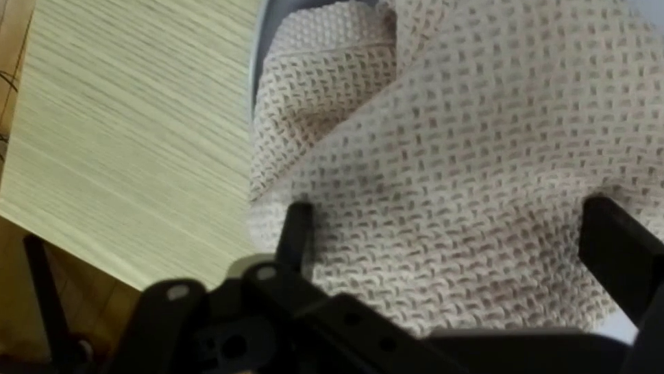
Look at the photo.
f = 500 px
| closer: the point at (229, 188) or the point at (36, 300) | The point at (229, 188). |
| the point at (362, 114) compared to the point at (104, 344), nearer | The point at (362, 114). |
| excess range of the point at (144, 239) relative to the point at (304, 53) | 92 mm. |
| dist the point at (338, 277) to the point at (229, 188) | 106 mm. |
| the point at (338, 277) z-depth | 158 mm. |
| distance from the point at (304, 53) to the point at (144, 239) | 149 mm. |
